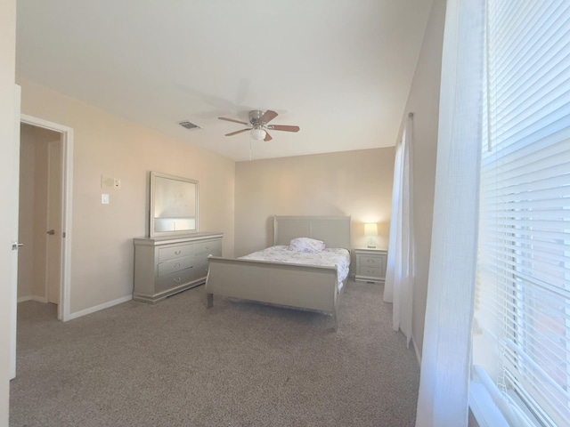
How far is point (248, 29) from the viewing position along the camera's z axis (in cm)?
167

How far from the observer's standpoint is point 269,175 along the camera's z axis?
207 inches

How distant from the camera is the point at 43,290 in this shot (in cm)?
322

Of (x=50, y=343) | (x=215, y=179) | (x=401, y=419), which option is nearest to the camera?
(x=401, y=419)

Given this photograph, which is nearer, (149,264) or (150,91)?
(150,91)

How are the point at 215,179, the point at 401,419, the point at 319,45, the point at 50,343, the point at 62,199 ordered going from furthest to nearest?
the point at 215,179 → the point at 62,199 → the point at 50,343 → the point at 319,45 → the point at 401,419

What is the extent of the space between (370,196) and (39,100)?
4818mm

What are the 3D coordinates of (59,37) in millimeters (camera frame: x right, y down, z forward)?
(-1745, -1360, 1770)

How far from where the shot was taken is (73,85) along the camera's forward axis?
2.42m

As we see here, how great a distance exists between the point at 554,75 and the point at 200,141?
4.30 metres

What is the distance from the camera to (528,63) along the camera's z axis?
2.29 feet

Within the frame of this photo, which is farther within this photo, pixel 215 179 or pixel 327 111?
pixel 215 179

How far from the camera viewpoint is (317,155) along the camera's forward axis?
4875 millimetres

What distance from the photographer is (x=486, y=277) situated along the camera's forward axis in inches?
40.1

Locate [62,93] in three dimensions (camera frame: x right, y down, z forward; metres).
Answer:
(-2.50, -1.35, 2.58)

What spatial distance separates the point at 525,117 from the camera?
72 cm

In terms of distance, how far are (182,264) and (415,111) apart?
144 inches

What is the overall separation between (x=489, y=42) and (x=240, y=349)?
8.29 feet

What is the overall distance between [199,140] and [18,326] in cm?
327

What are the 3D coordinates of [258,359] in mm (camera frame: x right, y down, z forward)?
(-220, 1228, 1919)

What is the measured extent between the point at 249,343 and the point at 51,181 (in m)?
3.51

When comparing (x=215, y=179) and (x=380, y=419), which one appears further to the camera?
(x=215, y=179)

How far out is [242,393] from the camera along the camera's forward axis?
1.56 m
